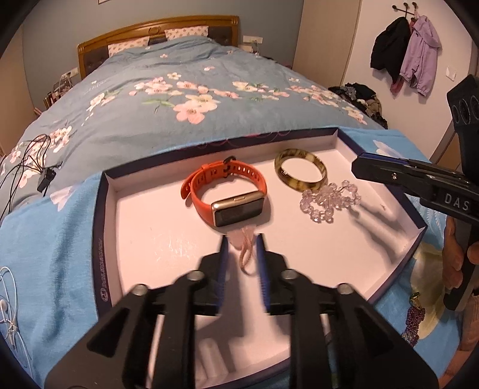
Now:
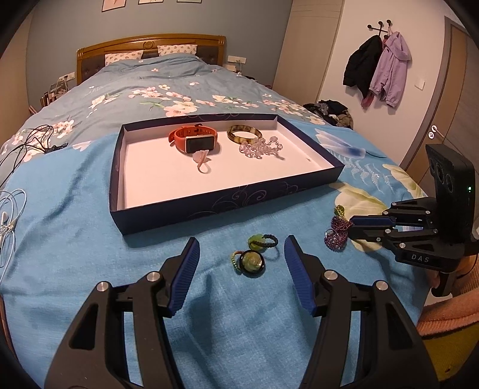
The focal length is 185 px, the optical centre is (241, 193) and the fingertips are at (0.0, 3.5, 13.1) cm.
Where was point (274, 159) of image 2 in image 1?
[346, 218]
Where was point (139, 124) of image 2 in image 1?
[130, 165]
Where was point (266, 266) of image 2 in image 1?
out of view
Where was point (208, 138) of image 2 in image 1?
[254, 201]
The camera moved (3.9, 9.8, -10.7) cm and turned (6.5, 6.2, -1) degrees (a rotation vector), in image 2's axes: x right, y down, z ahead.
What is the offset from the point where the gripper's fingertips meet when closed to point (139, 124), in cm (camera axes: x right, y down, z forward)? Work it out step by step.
In image 1: (130, 165)
Lens distortion: too large to triangulate
Depth ≈ 24.3 cm
Right of the camera ≈ -16.1 cm
Down from the camera ≈ -10.8 cm
Offset = (right, down, depth) - fingertips = (-16.1, -10.8, 24.3) - (0.0, 3.5, 13.1) = (-16.1, -14.3, 11.2) cm
Is that point where the fingertips would close? no
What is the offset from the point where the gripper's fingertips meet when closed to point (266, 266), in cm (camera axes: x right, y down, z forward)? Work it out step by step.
In image 1: out of view, so can't triangulate
Depth ≈ 14.8 cm
Right of the camera ≈ 2.1 cm
Down from the camera ≈ 6.2 cm
Offset = (right, down, depth) - fingertips = (2.1, 6.2, 14.8) - (0.0, 3.5, 13.1) = (2.1, 2.7, 1.7) cm
Is that point where the fingertips would close? no
